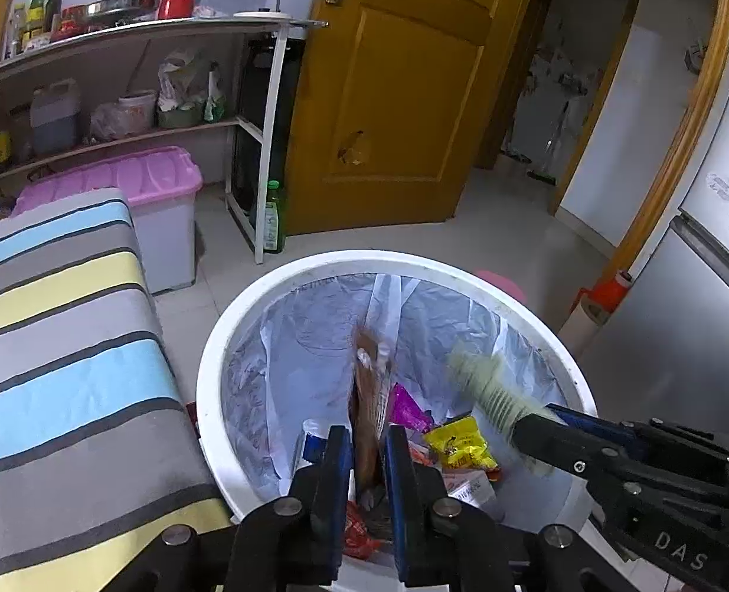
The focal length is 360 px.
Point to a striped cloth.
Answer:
[21, 353]

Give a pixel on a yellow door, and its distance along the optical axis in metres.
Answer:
[399, 75], 1.034 metres

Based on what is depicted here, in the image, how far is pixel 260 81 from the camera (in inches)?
37.05

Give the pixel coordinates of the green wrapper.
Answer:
(484, 386)

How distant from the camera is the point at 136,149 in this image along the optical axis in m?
0.894

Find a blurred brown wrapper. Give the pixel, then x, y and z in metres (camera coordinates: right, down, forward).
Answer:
(369,394), at (0.002, 0.036, 0.129)

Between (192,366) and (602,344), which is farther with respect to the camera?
(192,366)

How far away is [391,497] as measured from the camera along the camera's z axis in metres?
0.080

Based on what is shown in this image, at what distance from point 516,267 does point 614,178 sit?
1.169 metres

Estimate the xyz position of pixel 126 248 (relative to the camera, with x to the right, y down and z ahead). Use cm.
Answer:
(-18.9, -4.3, 24.3)

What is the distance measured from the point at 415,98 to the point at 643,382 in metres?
1.094

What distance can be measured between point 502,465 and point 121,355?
0.266 m

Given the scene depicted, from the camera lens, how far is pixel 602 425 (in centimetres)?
13.4

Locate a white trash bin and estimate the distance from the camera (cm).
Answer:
(233, 335), 19.2 cm

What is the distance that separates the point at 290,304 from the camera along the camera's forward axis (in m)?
0.249

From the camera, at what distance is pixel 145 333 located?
0.187 m

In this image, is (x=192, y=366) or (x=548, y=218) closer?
(x=192, y=366)

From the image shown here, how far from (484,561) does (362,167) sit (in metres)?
1.267

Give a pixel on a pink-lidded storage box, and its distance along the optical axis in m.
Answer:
(139, 189), 0.711 m

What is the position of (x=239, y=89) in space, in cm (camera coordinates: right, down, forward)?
(-41.2, -70.4, 102.5)

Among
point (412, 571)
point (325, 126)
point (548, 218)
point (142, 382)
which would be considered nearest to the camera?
point (412, 571)

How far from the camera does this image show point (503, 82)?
88.17 inches

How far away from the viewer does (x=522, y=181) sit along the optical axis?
2.789 m
